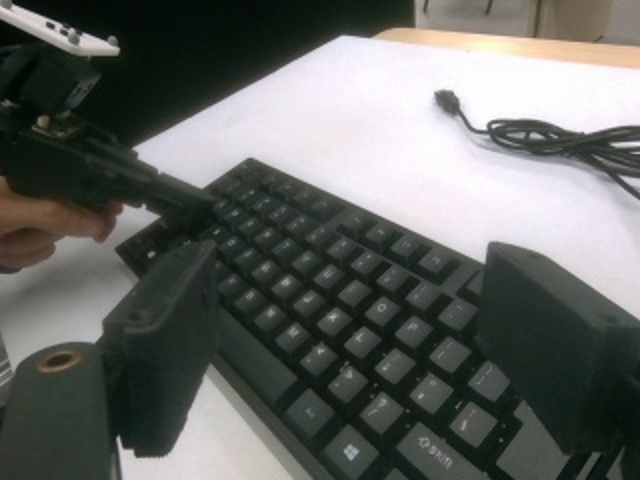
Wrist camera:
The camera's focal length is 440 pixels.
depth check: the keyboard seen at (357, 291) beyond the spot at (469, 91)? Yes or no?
No.
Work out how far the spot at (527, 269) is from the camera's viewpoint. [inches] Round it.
3 inches.
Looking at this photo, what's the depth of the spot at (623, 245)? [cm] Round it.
24 centimeters.
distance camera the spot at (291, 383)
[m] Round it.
0.19 meters.
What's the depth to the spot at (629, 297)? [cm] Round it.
21 centimeters.
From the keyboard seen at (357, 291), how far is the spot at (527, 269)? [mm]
137 millimeters.
